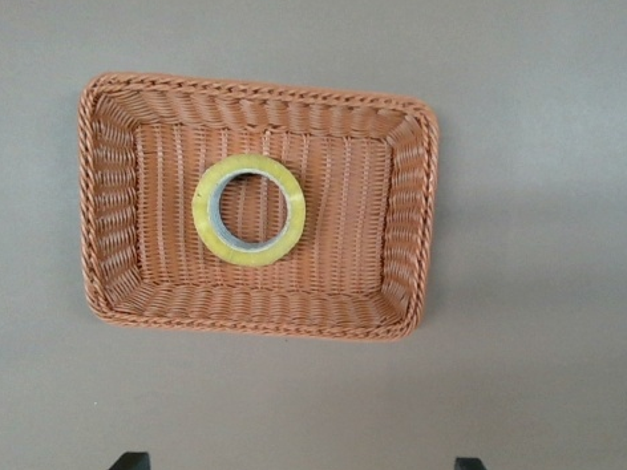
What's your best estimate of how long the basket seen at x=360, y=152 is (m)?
0.347 m
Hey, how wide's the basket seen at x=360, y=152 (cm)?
24.6 cm
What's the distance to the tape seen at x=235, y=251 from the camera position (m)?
0.529 m
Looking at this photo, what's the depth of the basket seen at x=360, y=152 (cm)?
56.1 cm
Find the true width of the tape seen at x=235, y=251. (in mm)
112 mm
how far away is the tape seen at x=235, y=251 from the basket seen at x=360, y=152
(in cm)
17.4 cm
